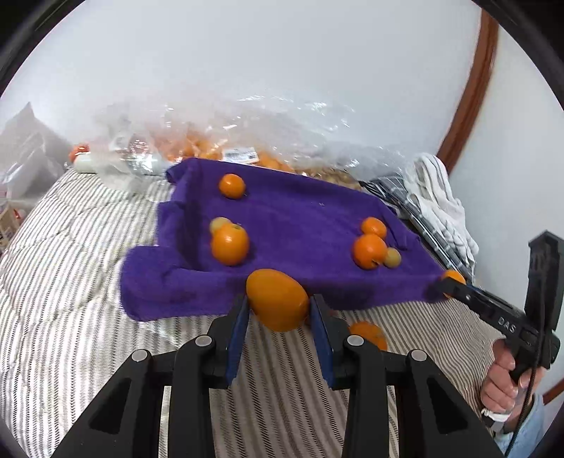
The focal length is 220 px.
how far away is the spot at 132,149 from the camera in this shot
[A] 19.0 inches
[B] 9.5 inches
Answer: [B]
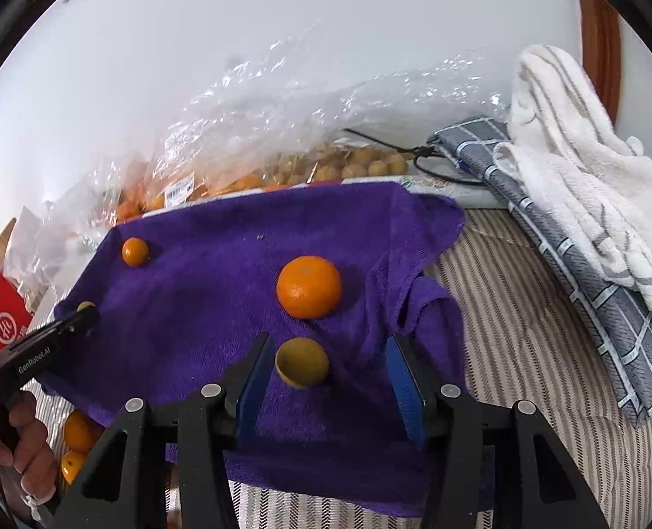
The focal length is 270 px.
how far away is the spot at 463,145 from the camera in this shot
[A] 3.7 inches
[B] 8.1 inches
Answer: [B]
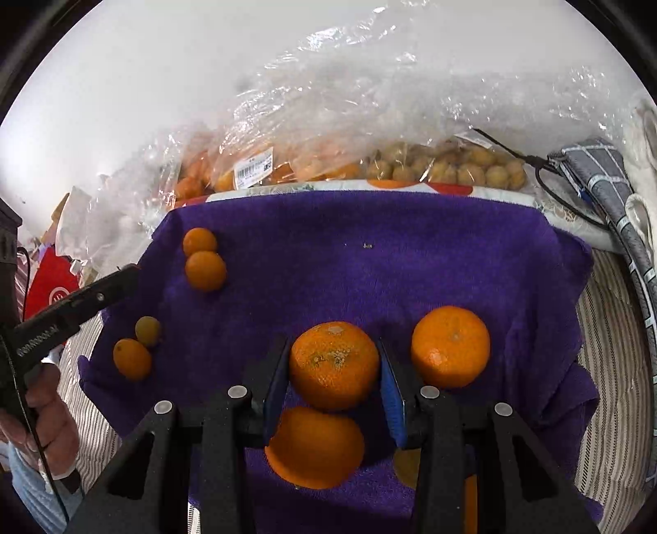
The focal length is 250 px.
how far away is the spot at 293,176 from the camera in this shot
[A] 8.6 inches
[B] 5.7 inches
Answer: [A]
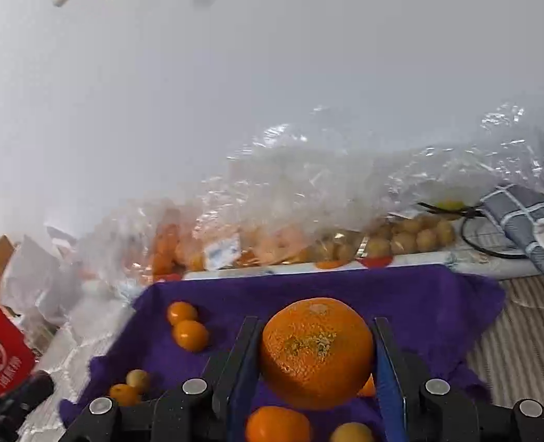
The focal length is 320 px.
how far away is the spot at 103,136 from the camera in this shot
[A] 29.7 inches
[B] 18.9 inches
Answer: [B]
